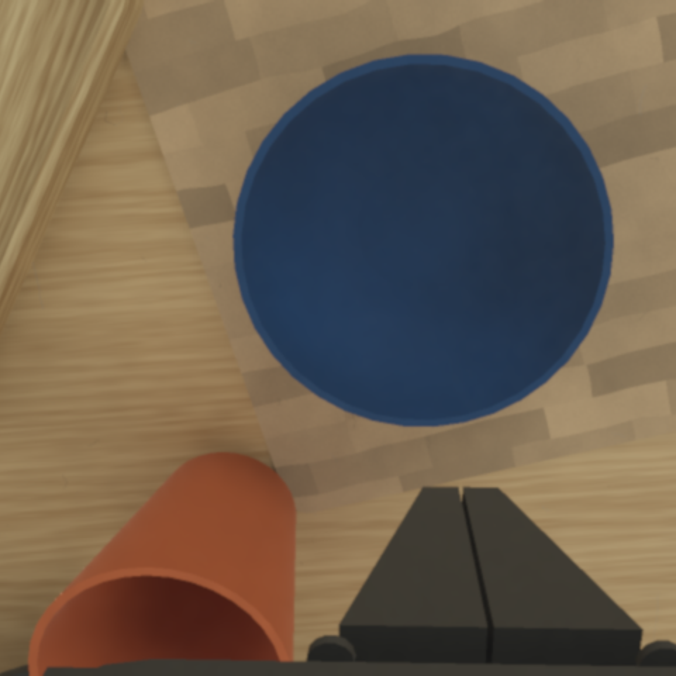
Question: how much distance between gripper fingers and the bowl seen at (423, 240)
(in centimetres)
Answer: Around 19.2 centimetres to the bowl seen at (423, 240).

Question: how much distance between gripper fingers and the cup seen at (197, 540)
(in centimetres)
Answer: Around 16.4 centimetres to the cup seen at (197, 540).

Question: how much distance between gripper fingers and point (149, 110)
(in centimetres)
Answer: Around 23.0 centimetres to point (149, 110).

